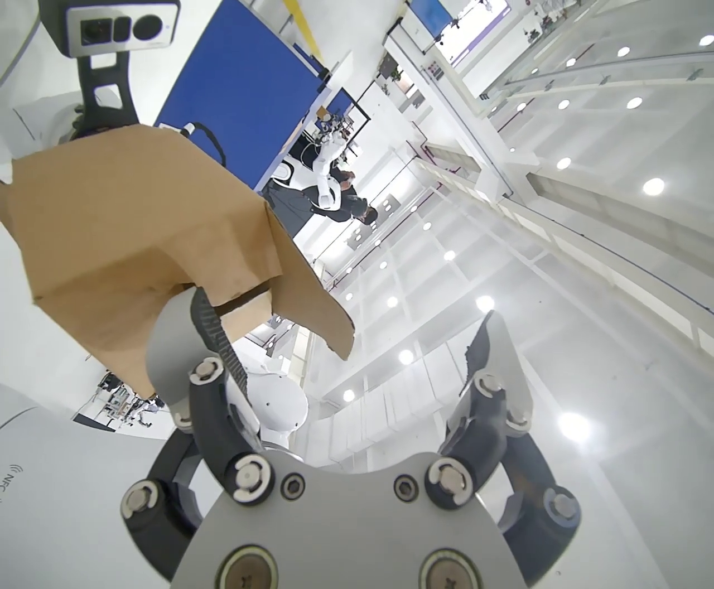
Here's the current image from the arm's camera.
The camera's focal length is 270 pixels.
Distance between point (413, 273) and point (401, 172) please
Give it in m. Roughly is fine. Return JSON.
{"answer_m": 3.6}
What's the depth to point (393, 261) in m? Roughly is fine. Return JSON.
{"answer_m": 8.0}
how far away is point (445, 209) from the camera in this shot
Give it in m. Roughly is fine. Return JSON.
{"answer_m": 7.7}
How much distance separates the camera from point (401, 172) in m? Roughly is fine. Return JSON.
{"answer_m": 8.5}
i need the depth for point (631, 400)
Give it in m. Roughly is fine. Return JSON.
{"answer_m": 3.0}
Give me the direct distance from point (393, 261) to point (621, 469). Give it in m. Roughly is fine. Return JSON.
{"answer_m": 6.4}
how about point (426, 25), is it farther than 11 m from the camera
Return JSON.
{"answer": false}
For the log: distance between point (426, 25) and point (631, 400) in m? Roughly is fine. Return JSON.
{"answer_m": 6.6}
